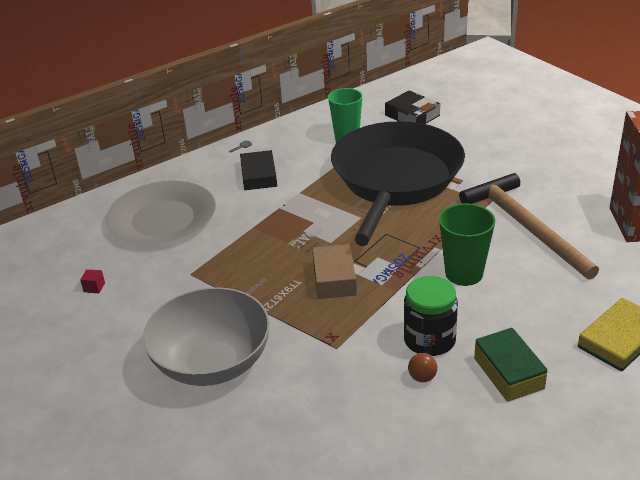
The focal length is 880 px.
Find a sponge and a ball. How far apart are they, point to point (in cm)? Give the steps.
Sponge: at (510, 364), depth ≈ 117.2 cm
Ball: at (422, 367), depth ≈ 118.2 cm
Difference across the image ≈ 11.6 cm
Depth difference = 118.2 - 117.2 = 1.0 cm
Total distance = sqrt(difference across the image^2 + depth difference^2) = sqrt(11.6^2 + 1.0^2) = 11.6 cm
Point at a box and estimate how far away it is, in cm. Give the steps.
Location: (334, 271)
Opposite edges: (315, 273), (353, 269)
Apparent size = sqrt((353 - 315)^2 + (273 - 269)^2) = 38 px
Actual size ≈ 5.8 cm
Distance from the camera = focal length * actual size / apparent size = 880 * 5.8 / 38 = 134.3 cm
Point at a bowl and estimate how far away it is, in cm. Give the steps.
Location: (207, 335)
Opposite edges: (149, 355), (268, 316)
Apparent size = sqrt((268 - 149)^2 + (355 - 316)^2) = 125 px
Actual size ≈ 17.3 cm
Distance from the camera = focal length * actual size / apparent size = 880 * 17.3 / 125 = 121.8 cm
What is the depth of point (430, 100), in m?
1.776
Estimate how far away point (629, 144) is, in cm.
138.3
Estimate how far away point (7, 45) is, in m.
4.200
